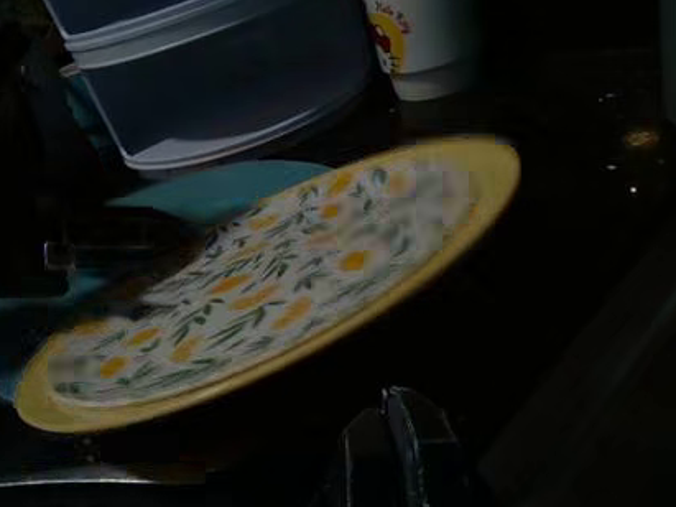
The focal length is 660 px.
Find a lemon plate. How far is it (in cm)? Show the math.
Pixel: (280, 282)
Endpoints: (25, 420), (516, 152)
Apparent span = √((516 − 25)² + (420 − 152)²) = 559 px
Actual span ≈ 21.1 cm
Depth = focal length × actual span / apparent span = 660 × 21.1 / 559 = 24.9 cm
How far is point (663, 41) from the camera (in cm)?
32.3
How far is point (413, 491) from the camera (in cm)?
7.7
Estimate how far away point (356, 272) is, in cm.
25.4
